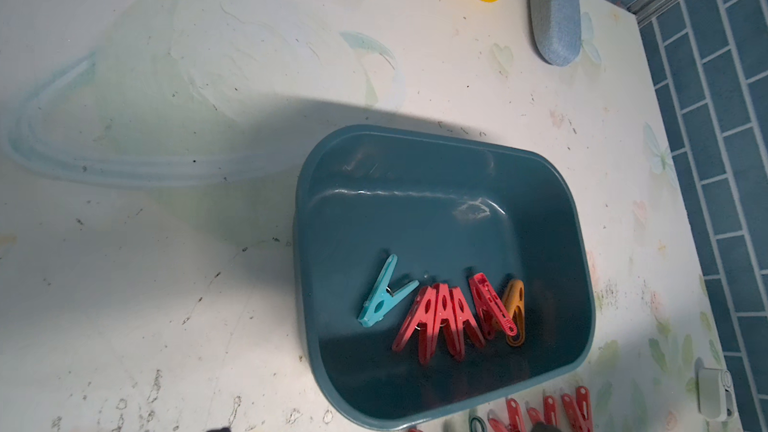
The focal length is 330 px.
Which way would a fan aimed from the light teal clothespin at x=384, y=293 at the orange clothespin at x=514, y=310 push the air, left or right as seen by the camera?
Right
A point one quarter of the way from the light teal clothespin at x=384, y=293 toward the orange clothespin at x=514, y=310 lies on which side of the light teal clothespin at x=384, y=293, left or right?
Right
